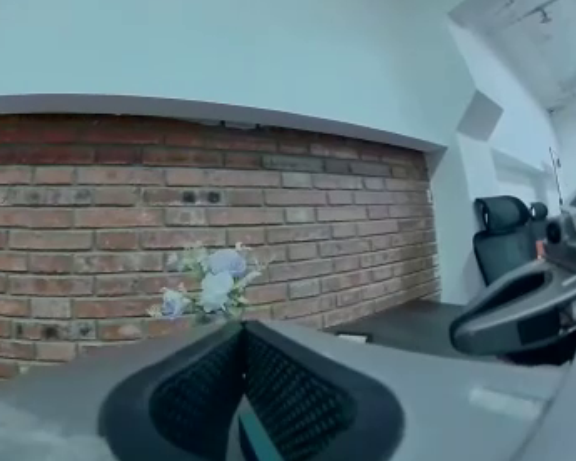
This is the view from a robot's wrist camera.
The nearer to the camera, of point column 64, row 156 and point column 309, row 2, is point column 64, row 156.
Point column 349, row 96 and point column 232, row 274 differ in depth, and the closer of them is point column 232, row 274.
Point column 237, row 194 has a depth from the camera of twenty-eight inches.
Point column 444, row 132 appears at a camera distance of forty-two inches.
Seen from the camera, point column 319, row 2 lies at a depth of thirty inches.
